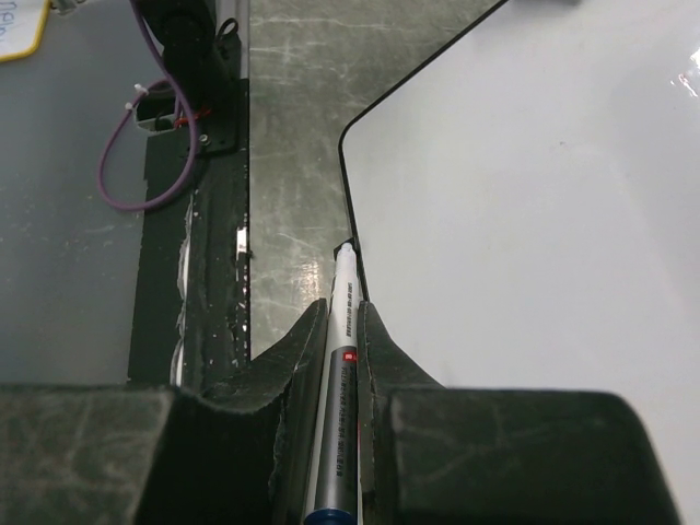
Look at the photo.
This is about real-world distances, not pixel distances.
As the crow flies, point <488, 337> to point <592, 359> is 6.4 centimeters.
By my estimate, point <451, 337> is 30.5 centimeters from the camera.
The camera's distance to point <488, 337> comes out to 28.6 centimeters.
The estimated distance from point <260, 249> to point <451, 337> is 22.1 centimeters.
